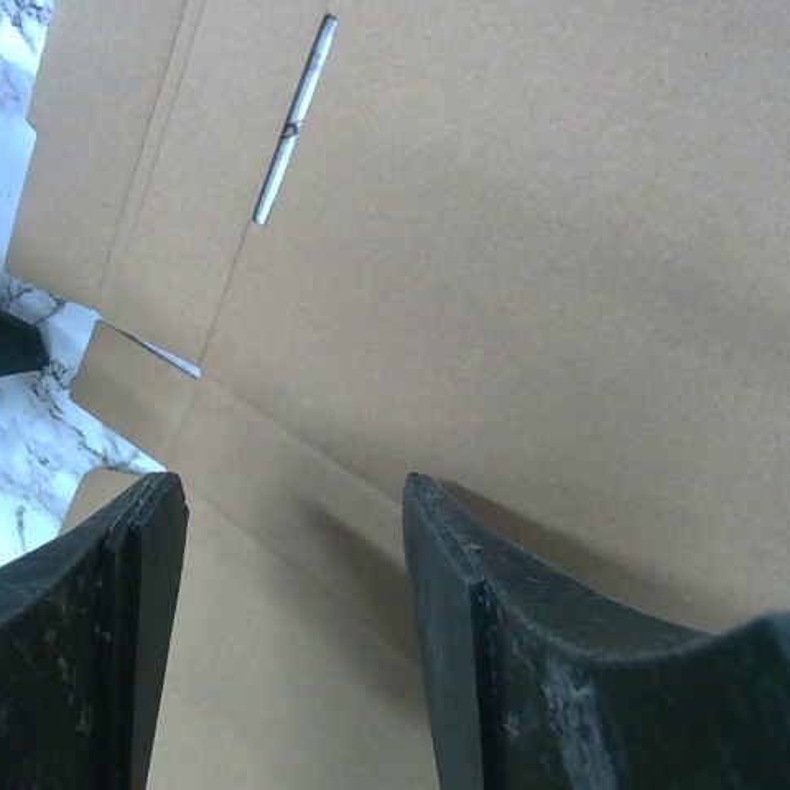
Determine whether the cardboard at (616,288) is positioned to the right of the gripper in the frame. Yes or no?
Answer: yes
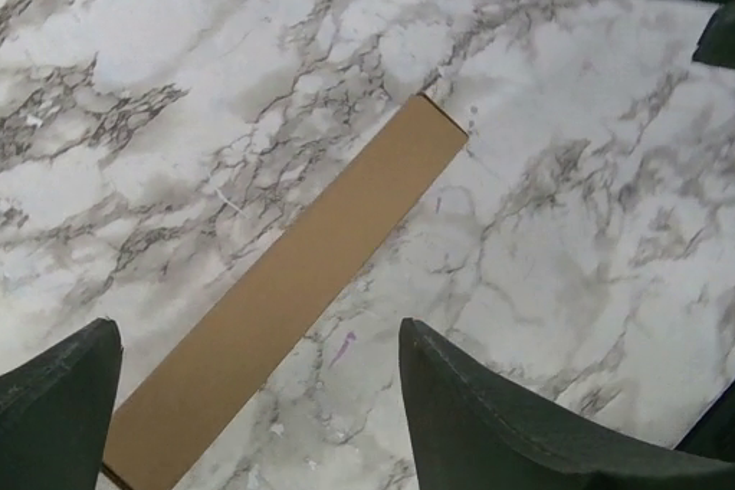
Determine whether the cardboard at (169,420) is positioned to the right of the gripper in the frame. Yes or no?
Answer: no
